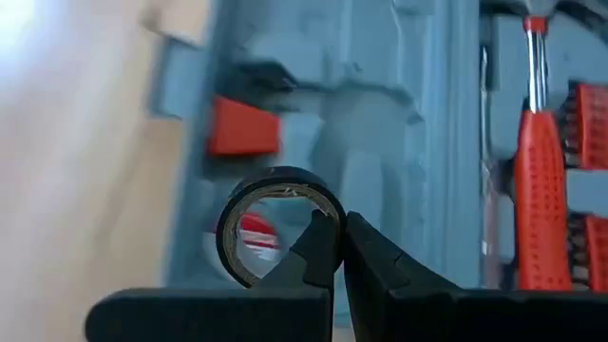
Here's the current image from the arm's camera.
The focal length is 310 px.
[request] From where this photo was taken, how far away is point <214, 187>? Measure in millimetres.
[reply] Roughly 153 mm from the viewpoint.
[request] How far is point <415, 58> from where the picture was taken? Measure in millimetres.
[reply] 170 mm or so.
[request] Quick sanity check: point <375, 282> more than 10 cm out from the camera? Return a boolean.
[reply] false
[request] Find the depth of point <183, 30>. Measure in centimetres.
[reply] Close to 17.5 cm.
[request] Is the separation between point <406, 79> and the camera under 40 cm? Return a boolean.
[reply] true
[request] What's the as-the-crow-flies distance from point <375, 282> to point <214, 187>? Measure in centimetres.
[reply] Roughly 11.0 cm in a straight line.
